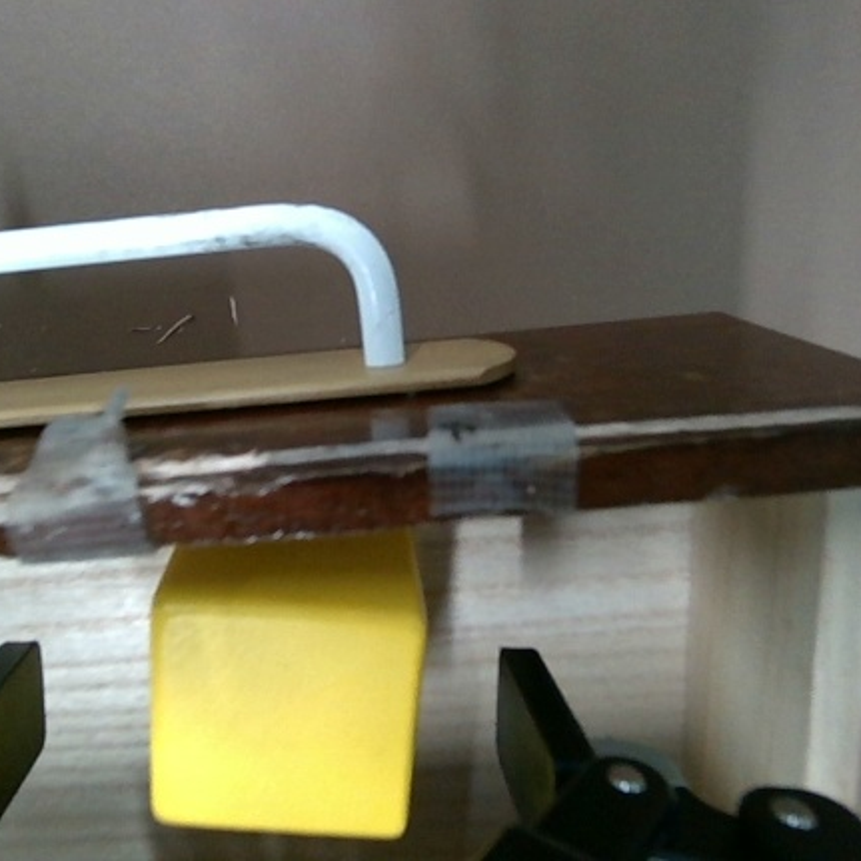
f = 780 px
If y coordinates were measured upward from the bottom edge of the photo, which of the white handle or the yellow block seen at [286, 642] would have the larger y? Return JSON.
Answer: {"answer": "the white handle"}
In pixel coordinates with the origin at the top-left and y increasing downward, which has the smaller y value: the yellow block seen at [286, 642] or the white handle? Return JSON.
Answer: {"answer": "the white handle"}
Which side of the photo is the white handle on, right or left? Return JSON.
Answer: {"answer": "left"}
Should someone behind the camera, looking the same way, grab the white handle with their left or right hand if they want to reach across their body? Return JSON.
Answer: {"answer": "right"}
